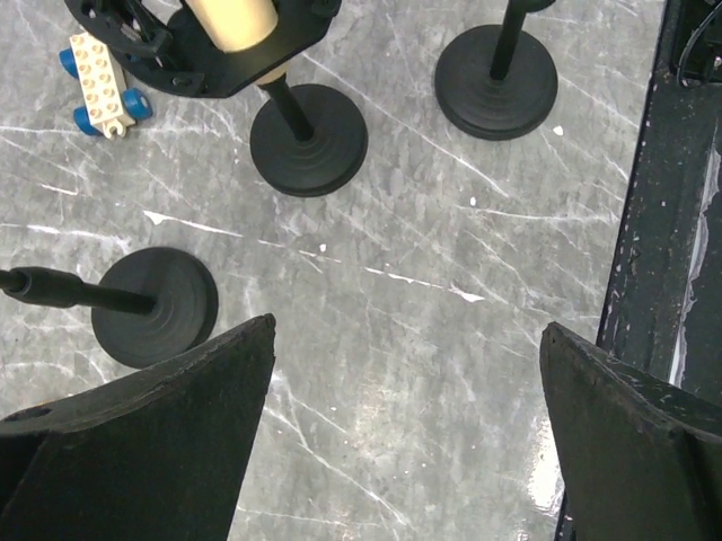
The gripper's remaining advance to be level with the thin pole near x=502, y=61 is 32.7 centimetres.
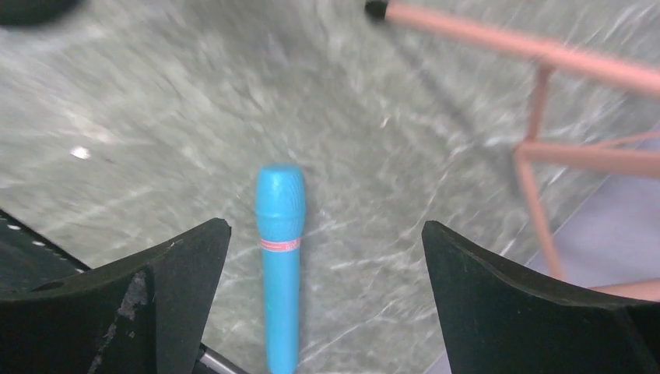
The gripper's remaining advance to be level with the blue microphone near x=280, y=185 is 9.8 centimetres.
